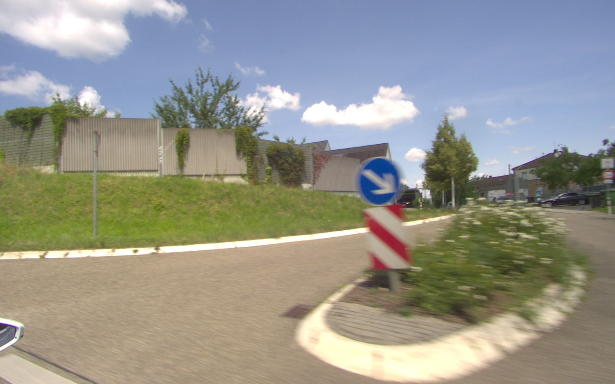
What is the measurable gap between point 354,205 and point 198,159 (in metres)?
10.4

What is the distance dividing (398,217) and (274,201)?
1438 centimetres

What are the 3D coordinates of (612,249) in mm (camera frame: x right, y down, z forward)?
(7765, 1398, 8126)

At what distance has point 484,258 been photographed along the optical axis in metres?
4.54

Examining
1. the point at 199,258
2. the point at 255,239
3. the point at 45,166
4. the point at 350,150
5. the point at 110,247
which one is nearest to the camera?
the point at 199,258

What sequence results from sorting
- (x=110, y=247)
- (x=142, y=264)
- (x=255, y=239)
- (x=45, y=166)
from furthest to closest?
(x=45, y=166) > (x=255, y=239) > (x=110, y=247) > (x=142, y=264)

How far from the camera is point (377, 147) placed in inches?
1753

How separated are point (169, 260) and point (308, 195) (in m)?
13.2

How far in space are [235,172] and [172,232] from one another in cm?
958

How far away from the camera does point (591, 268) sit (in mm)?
6178

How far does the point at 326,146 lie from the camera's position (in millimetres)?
51076

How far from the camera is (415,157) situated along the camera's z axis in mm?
3885

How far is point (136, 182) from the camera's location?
16.4 m

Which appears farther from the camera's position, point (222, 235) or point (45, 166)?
point (45, 166)

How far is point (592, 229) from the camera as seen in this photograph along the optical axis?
489 inches

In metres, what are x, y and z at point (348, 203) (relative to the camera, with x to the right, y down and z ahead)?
(2.76, 0.76, 21.71)

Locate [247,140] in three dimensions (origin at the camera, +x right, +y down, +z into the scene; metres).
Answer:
(-3.62, -2.97, 19.80)

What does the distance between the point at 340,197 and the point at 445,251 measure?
18068 mm

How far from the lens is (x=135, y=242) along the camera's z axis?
9.20 meters

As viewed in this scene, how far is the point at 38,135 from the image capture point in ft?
60.0

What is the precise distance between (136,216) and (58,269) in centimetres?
677

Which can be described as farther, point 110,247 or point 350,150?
point 350,150

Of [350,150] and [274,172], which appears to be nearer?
[274,172]
